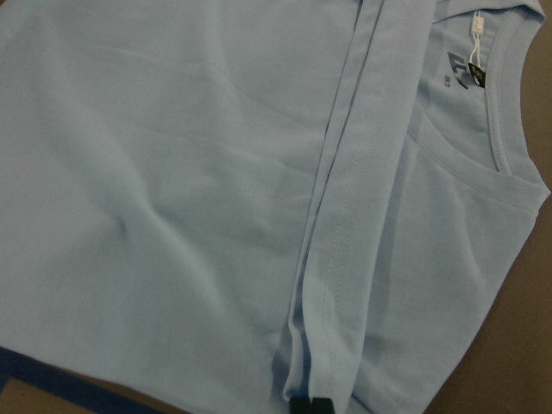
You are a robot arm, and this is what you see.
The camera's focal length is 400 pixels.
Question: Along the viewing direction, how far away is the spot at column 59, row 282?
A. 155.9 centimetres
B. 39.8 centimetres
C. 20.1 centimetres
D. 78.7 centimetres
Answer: C.

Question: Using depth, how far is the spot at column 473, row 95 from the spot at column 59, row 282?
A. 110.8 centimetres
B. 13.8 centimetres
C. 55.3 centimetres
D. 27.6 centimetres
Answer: D.

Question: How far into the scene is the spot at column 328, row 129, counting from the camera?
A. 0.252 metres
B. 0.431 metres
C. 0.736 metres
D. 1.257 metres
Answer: A.

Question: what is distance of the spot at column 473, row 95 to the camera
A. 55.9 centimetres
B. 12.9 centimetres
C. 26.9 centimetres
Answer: C.

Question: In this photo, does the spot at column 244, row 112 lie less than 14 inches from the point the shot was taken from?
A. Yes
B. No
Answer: A.

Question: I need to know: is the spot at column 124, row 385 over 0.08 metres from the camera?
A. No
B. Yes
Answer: B.

